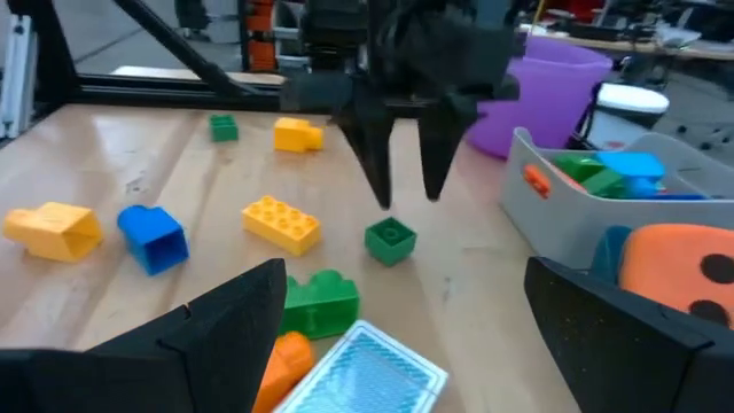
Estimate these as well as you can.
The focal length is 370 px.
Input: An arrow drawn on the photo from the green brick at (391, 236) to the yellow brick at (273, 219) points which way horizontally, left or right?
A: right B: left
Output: B
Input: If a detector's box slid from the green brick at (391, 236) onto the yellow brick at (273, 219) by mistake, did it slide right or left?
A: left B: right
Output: A
